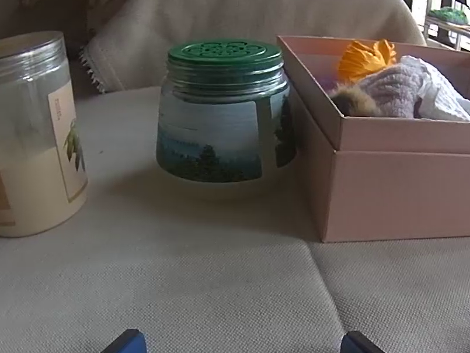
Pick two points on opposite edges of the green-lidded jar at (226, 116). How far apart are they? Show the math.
Physical size ≈ 7.4 cm
Edge pixels: (158, 123), (289, 111)
Apparent size = √((289 - 158)² + (123 - 111)²) = 132 px
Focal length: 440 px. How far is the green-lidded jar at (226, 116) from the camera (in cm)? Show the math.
Depth = focal length × physical size / apparent size = 440 × 7.4 / 132 = 24.7 cm
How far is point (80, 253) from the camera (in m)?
0.217
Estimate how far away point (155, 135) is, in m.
0.334
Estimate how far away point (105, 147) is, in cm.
31.8
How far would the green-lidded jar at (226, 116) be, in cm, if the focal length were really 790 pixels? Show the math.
Depth = focal length × physical size / apparent size = 790 × 7.4 / 132 = 44.3 cm
